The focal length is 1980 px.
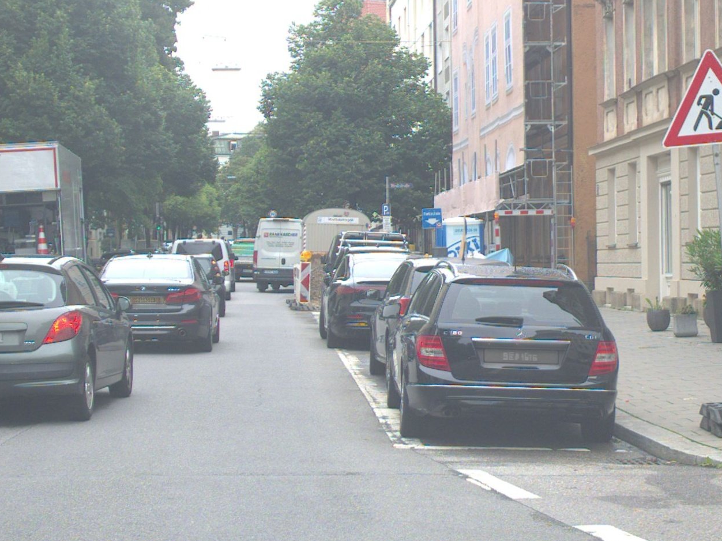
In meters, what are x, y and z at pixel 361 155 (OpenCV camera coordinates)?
(0.04, -4.33, 75.25)

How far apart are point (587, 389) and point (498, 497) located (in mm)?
3229

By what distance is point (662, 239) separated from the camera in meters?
41.5

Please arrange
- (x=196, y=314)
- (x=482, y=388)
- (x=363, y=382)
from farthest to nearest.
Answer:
(x=196, y=314) → (x=363, y=382) → (x=482, y=388)

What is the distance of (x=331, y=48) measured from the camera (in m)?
78.2

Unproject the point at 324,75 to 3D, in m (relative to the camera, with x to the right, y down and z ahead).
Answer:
(-1.39, -7.46, 76.03)

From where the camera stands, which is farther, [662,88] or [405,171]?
[405,171]

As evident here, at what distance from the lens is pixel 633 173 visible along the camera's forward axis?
1816 inches

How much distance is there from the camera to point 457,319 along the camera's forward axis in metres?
15.5

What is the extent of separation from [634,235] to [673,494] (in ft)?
111

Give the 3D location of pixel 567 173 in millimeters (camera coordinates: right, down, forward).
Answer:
(5846, -2731, 55970)

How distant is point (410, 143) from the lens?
3041 inches

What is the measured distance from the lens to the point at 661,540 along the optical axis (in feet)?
34.0

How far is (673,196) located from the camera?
41.0m

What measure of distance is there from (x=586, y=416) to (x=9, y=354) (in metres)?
4.97

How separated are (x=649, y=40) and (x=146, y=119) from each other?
72.5 ft

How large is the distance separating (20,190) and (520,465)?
32.2 meters

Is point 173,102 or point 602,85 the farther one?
point 173,102

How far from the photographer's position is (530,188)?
59.9 m

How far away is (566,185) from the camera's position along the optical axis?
57.4 metres

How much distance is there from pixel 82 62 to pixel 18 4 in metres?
3.17

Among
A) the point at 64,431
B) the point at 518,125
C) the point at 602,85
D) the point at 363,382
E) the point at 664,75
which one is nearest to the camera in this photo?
the point at 64,431

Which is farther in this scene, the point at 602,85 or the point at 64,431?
the point at 602,85
